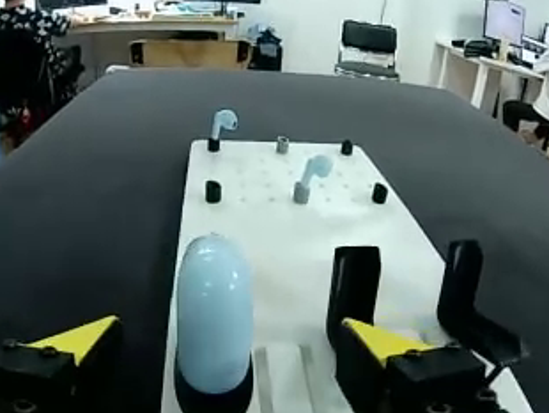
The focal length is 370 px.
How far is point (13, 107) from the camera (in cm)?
188.8
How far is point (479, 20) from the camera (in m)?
2.323
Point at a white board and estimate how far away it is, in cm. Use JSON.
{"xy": [287, 240], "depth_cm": 21.6}
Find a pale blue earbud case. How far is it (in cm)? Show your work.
Location: (216, 311)
Opposite edges: (177, 314), (252, 314)
Apparent size = 252 - 177 = 75 px
Physical size: about 2.2 cm
Distance = focal length * physical size / apparent size = 370 * 2.2 / 75 = 10.9 cm
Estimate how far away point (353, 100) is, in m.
0.514
